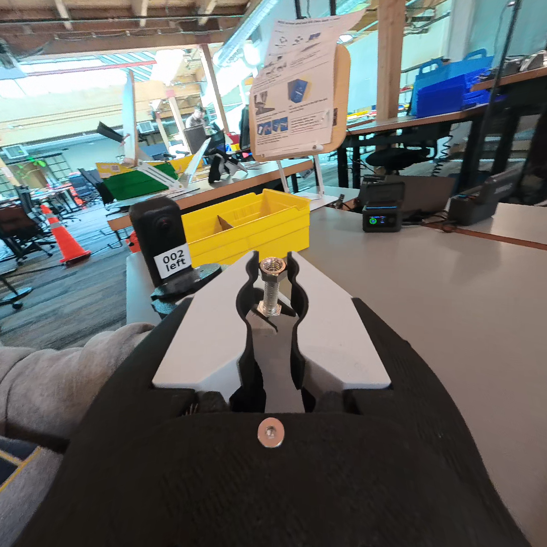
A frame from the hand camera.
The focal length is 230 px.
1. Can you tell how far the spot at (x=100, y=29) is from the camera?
About 409.1 cm.
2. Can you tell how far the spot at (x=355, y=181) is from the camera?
About 248.5 cm.
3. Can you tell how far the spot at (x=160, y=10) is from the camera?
About 441.9 cm.
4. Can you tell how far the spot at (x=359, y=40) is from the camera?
About 373.7 cm.
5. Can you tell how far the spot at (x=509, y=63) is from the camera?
About 111.5 cm.
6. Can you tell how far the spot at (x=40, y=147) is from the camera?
About 486.0 cm.
